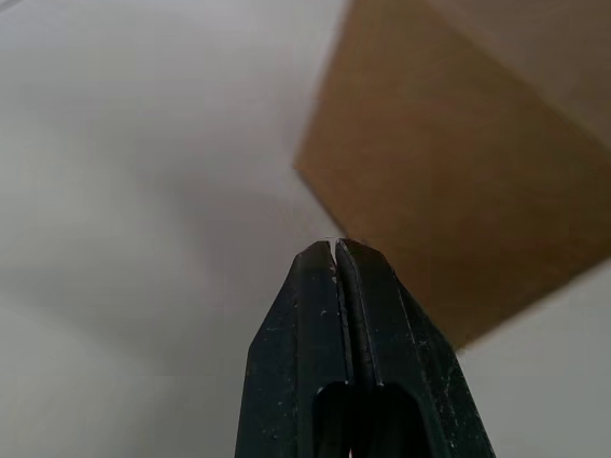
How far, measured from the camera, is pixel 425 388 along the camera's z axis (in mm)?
58

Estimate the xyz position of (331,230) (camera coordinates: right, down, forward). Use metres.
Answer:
(0.007, 0.000, 0.121)

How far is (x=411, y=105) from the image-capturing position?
0.078m

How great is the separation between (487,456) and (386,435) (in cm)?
1.3

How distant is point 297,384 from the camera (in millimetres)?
59

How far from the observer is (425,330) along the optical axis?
65mm

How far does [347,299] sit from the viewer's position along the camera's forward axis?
0.072 meters

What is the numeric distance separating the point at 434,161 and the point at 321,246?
2.7cm

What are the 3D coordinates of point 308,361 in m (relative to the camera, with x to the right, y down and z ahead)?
(0.000, 0.019, 0.061)

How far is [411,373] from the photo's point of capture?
59mm

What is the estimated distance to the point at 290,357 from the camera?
0.063 m

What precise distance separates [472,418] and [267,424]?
27mm

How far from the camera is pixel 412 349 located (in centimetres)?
6.2

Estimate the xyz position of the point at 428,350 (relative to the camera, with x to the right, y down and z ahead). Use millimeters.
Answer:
(18, 18, 63)

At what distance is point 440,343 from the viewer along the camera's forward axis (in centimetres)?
6.4
